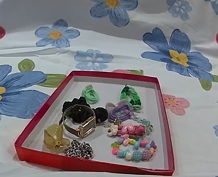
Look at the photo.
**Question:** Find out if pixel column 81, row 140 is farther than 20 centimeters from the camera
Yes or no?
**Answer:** yes

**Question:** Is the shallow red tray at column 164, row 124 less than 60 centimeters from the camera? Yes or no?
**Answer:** yes

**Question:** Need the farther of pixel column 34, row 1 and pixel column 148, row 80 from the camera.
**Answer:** Farther: pixel column 34, row 1

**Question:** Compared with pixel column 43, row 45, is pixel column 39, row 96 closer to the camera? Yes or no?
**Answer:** yes

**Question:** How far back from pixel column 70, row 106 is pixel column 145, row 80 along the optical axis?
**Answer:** By about 12.4 centimeters.

